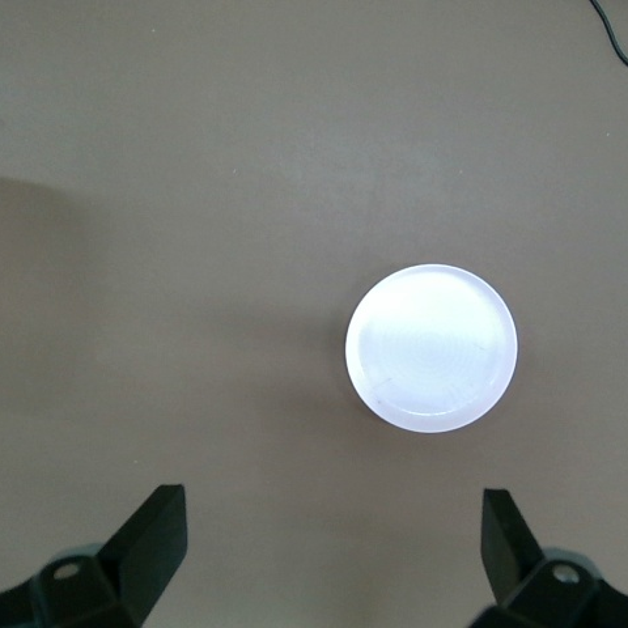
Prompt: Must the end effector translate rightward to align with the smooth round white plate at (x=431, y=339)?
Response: Yes.

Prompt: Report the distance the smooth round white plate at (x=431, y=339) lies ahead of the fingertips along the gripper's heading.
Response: Still 15.4 inches.

